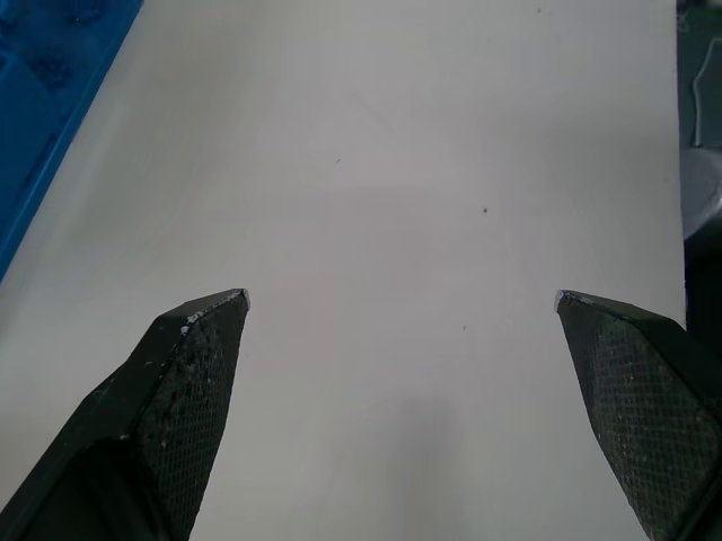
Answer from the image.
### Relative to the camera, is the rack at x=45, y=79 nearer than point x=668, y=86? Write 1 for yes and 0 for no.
1

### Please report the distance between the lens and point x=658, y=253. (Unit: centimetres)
16.4cm

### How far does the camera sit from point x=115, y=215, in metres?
0.157m

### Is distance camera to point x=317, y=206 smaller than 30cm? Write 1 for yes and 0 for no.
1

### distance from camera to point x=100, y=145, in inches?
6.5in

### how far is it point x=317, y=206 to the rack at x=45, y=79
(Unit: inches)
4.0in

